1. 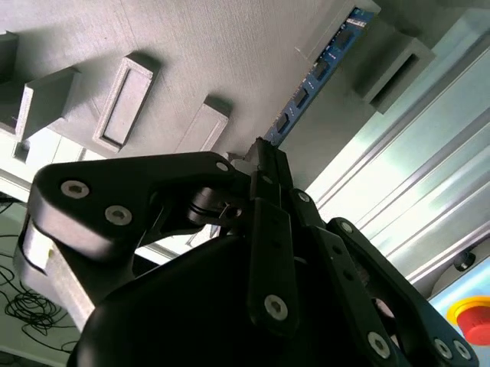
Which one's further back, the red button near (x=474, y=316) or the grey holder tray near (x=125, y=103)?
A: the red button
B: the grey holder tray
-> A
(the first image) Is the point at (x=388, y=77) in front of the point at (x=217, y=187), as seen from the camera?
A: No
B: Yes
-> A
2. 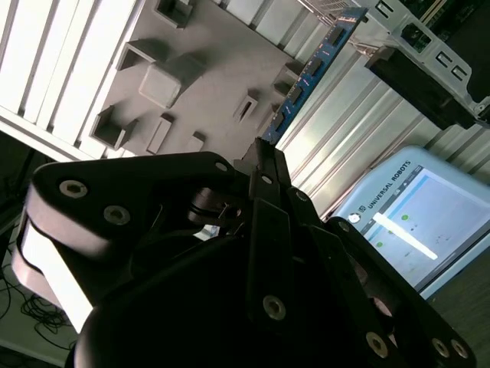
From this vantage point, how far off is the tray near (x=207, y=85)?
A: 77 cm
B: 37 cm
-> B
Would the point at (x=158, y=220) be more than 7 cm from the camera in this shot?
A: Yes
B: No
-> A
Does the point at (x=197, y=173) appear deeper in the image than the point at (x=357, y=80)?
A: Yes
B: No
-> B
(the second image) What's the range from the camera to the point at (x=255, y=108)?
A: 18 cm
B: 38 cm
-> B
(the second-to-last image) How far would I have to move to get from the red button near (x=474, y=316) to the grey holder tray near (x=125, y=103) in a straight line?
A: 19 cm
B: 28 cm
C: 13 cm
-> B
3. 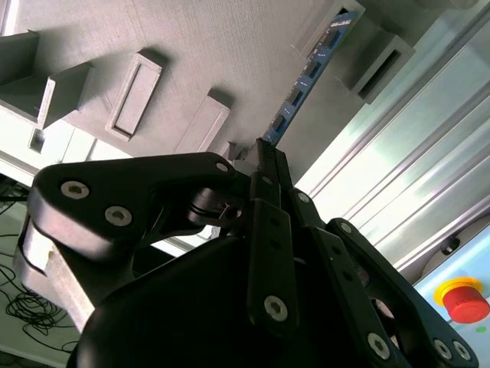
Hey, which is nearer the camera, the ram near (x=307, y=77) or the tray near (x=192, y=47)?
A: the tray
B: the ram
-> B
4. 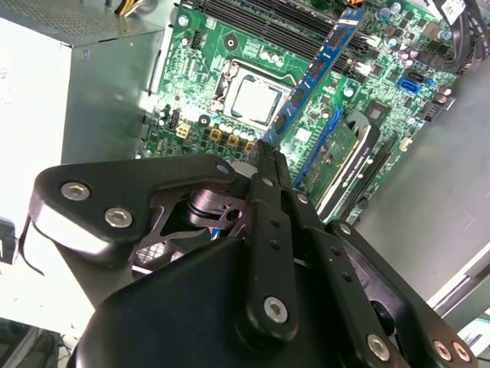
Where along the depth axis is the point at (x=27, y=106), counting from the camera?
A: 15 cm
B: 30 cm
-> A
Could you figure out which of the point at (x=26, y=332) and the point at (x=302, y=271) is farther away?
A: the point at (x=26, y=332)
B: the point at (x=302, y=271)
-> A
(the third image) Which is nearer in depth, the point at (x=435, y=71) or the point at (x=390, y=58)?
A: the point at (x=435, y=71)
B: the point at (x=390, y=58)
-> B
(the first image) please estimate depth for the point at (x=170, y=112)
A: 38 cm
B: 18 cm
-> B
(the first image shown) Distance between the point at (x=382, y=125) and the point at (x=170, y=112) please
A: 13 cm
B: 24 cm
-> A
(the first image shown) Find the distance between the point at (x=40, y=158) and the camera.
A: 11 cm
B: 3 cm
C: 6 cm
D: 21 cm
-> D
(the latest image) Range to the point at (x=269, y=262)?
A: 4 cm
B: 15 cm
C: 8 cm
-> C
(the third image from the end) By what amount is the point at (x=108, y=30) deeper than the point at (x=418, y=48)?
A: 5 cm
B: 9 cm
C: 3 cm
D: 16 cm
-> D
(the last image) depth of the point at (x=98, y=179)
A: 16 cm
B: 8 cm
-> B
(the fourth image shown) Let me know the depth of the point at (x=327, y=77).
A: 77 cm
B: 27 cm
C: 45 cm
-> B
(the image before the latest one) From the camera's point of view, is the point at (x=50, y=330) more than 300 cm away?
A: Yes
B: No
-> B
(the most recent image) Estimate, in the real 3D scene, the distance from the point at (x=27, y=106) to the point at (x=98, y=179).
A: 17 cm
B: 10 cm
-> B
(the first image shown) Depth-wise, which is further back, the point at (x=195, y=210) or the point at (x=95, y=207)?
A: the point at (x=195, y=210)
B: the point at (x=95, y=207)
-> A
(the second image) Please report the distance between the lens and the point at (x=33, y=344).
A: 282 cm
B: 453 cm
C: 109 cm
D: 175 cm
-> D
